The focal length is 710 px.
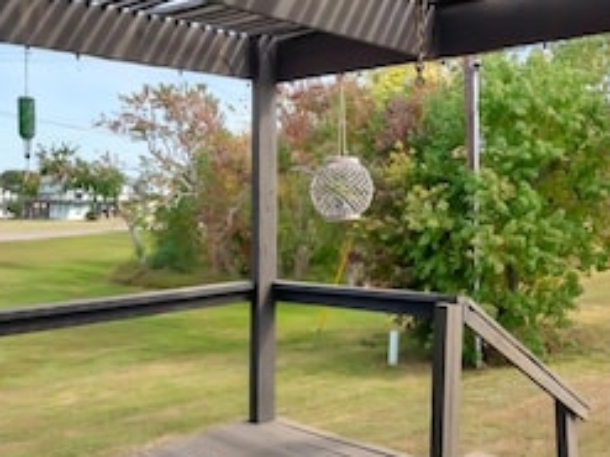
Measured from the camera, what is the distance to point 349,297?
4222 mm

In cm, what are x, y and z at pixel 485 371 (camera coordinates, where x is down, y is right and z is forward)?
(143, 183, 692)

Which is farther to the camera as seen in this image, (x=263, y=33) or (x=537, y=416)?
(x=537, y=416)

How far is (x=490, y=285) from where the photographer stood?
6.84 metres

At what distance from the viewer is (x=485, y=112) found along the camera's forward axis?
6.96 meters

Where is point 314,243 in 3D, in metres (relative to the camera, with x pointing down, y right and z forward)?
(0.17, 0.17, 8.23)

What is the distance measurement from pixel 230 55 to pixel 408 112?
128 inches

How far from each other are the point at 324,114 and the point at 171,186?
1.83 m

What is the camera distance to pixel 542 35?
137 inches

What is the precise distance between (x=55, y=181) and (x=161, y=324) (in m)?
2.32

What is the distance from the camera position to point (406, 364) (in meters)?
7.33

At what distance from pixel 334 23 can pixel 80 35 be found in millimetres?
1340

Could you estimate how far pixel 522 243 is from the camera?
6569mm

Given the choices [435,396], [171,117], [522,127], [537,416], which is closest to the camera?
[435,396]

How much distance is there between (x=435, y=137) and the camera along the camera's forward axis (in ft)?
23.4

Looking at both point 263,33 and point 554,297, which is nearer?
point 263,33

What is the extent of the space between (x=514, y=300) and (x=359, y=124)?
2585 millimetres

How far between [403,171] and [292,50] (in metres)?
2.74

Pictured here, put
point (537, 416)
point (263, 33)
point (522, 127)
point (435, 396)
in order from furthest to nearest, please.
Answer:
point (522, 127), point (537, 416), point (263, 33), point (435, 396)

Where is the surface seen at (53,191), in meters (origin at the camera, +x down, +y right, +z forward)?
(-0.29, -1.99, 6.18)

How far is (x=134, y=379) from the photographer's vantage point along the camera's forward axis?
6.81 meters

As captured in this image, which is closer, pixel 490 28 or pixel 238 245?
pixel 490 28

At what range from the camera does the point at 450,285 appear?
6.78 m
